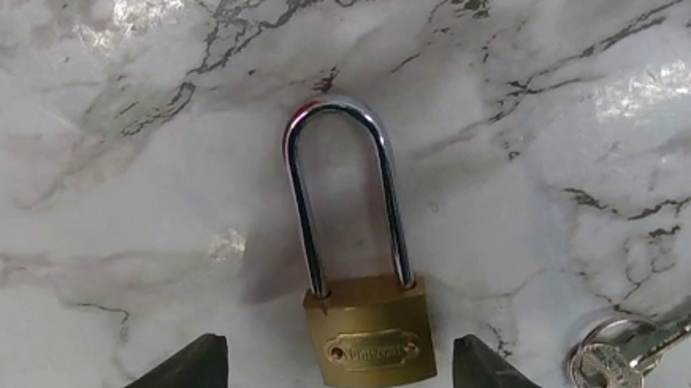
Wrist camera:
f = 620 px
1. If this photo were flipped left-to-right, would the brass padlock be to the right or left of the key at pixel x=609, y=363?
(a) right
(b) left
a
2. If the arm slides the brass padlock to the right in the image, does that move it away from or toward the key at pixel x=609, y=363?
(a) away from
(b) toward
b
